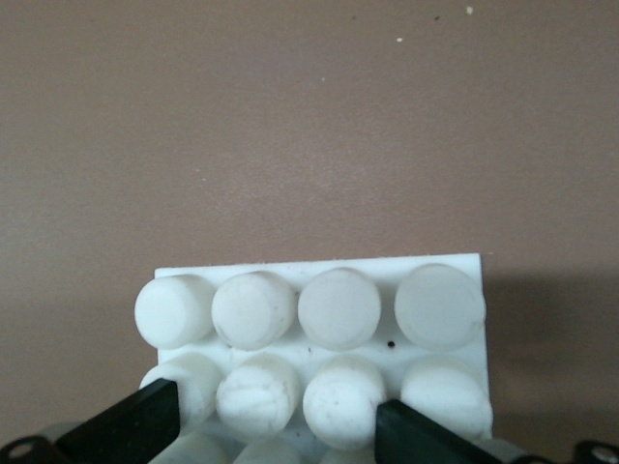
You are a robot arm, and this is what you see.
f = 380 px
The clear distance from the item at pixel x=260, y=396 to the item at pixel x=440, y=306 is 1.6 inches.
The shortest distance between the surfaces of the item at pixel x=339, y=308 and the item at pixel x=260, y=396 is 0.6 inches.
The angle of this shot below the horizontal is 75 deg.
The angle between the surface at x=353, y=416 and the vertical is 82 deg.
